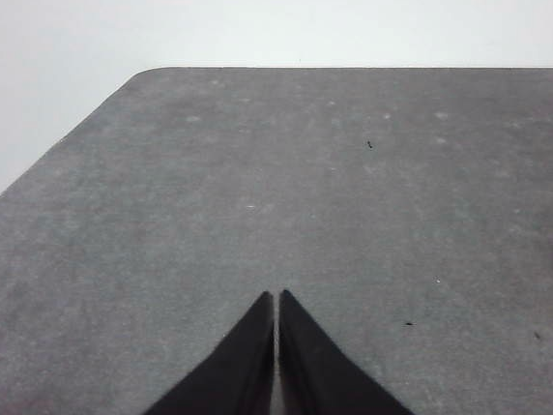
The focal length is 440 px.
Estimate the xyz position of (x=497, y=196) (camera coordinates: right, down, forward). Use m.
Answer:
(0.190, -0.009, 0.379)

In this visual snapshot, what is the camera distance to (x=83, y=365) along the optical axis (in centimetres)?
24.5

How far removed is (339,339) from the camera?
257mm

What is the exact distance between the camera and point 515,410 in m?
0.220

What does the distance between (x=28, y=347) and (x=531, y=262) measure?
32.8 centimetres

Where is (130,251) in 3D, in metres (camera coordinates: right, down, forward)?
(-0.108, 0.032, 0.326)

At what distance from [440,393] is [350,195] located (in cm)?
18.9

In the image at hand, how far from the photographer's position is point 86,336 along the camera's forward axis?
0.262 metres

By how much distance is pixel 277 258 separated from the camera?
0.316m

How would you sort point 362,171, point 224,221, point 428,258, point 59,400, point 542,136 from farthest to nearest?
point 542,136 → point 362,171 → point 224,221 → point 428,258 → point 59,400

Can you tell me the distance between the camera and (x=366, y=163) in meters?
0.432

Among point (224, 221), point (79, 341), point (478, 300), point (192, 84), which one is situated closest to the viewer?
point (79, 341)

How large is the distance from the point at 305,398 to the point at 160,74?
68.4 cm

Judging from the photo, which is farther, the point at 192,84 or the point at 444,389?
the point at 192,84

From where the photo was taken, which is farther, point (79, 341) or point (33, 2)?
point (33, 2)

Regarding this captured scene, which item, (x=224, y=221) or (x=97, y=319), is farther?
(x=224, y=221)

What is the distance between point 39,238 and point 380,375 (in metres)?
0.269

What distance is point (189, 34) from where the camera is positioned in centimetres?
67.5

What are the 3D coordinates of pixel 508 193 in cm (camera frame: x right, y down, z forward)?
(20.1, -1.2, 38.3)

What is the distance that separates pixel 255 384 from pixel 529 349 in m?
0.222

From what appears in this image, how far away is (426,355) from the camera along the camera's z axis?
248 millimetres

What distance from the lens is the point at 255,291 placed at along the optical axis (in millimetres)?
290

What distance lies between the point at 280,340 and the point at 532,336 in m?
0.212
